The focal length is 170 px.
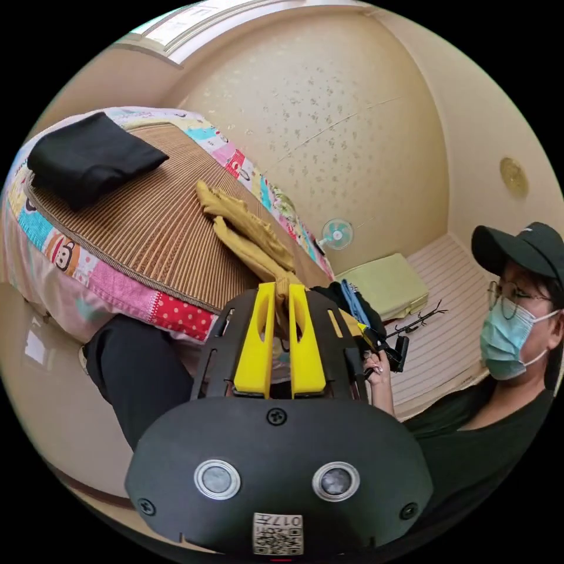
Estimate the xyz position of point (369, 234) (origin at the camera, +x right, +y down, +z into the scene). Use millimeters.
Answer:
(1111, -710, 1968)

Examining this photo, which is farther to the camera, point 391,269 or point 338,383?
point 391,269

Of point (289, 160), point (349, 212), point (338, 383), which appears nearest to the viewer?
point (338, 383)

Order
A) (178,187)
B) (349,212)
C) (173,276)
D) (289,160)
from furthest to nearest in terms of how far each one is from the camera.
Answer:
1. (349,212)
2. (289,160)
3. (178,187)
4. (173,276)

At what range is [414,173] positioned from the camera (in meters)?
1.33

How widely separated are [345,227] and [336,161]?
0.67 meters

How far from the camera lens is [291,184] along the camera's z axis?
4.553 feet

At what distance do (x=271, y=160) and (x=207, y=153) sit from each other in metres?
0.82

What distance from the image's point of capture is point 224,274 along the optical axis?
0.35 metres

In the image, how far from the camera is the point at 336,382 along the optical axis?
63mm

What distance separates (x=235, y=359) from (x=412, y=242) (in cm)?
307.2

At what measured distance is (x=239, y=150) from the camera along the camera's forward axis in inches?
43.00

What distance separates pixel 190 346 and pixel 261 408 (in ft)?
0.87

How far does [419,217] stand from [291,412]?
2832 mm

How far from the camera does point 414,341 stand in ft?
6.44

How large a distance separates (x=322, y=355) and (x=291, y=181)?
165.7 centimetres

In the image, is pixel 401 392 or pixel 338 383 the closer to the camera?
pixel 338 383

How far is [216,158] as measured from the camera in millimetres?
637

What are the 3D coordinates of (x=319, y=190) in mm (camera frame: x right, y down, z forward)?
(346, -978, 1474)

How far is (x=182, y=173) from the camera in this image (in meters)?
0.37

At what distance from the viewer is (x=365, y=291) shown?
215.9 centimetres

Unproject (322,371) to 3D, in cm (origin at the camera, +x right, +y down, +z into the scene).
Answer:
(1.6, 3.7, 6.8)

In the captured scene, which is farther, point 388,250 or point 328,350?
point 388,250
